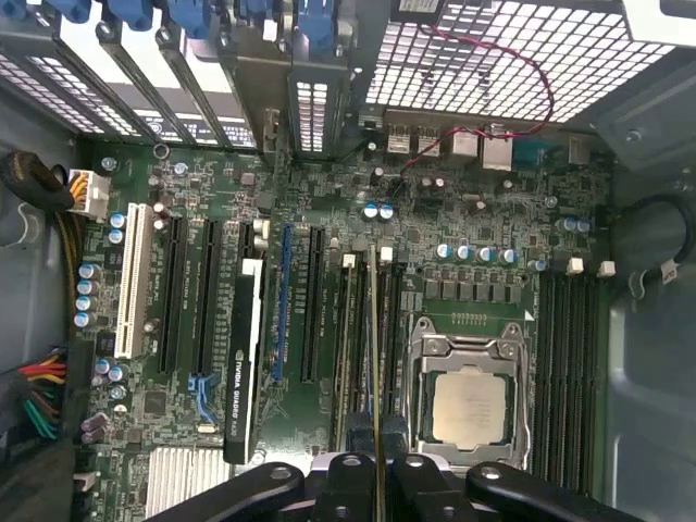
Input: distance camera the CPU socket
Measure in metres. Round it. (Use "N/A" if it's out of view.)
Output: Roughly 0.25 metres.
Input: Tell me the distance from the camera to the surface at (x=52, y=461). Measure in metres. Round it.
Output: About 0.20 metres.
